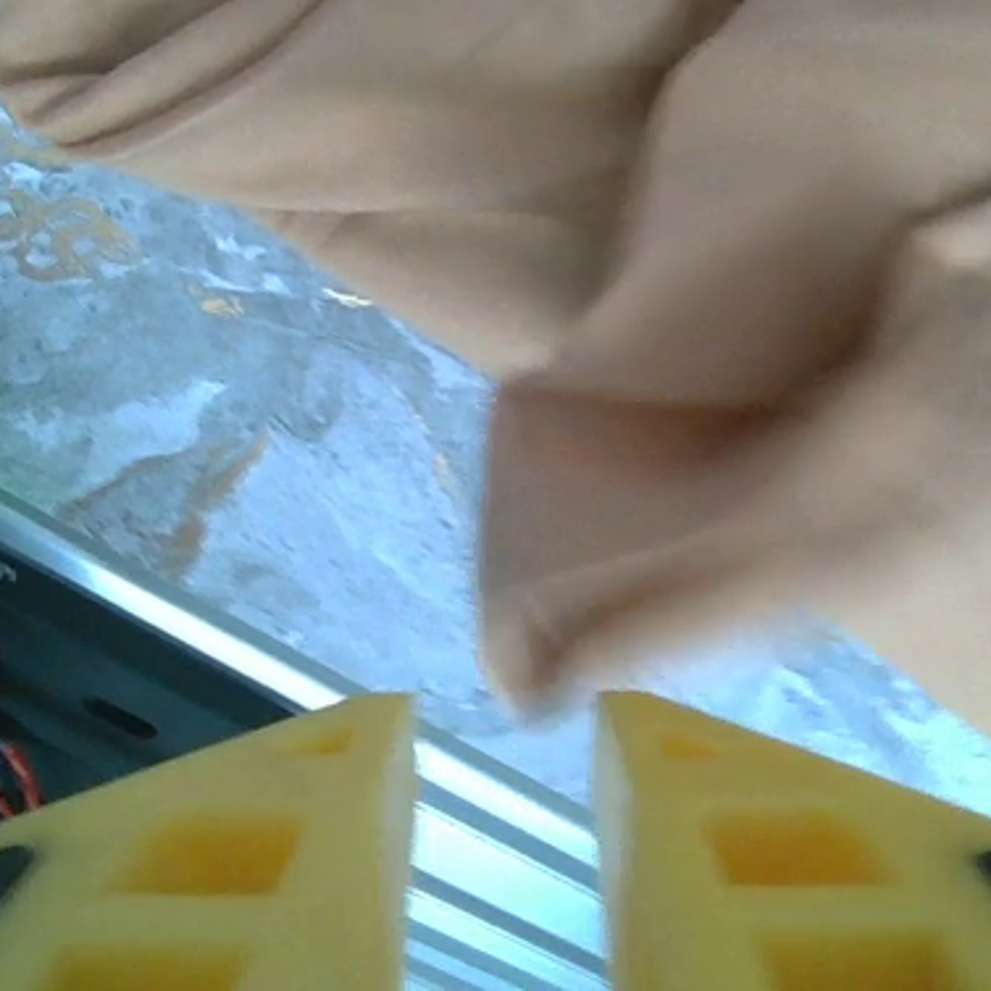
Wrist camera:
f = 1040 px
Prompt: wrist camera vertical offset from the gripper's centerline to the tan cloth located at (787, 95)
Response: Shift 4.5 cm up to line up.

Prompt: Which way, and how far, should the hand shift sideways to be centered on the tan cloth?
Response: I'd say 3.7 cm right.

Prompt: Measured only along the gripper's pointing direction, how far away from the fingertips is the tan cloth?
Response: Close to 6.8 cm.

